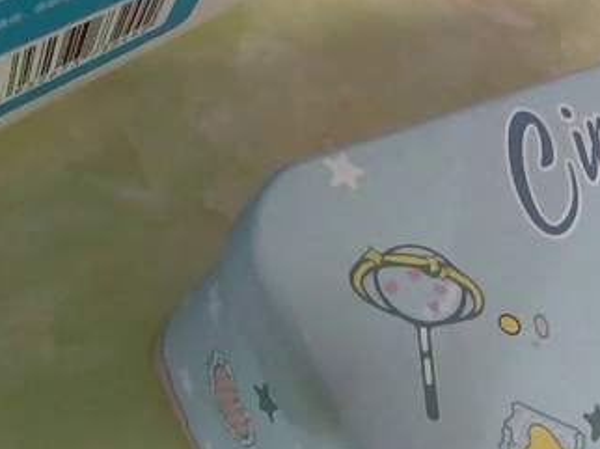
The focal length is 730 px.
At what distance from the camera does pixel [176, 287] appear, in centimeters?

Maybe 17.3 cm.

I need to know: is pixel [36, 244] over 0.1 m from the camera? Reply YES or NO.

YES

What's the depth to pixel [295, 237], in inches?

Close to 4.1 in.

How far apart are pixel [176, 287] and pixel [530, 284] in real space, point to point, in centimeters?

8.7 cm

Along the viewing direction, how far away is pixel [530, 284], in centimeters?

It's roughly 11.7 cm from the lens.

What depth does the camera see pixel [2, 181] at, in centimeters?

Pixel [2, 181] sits about 16.7 cm away.

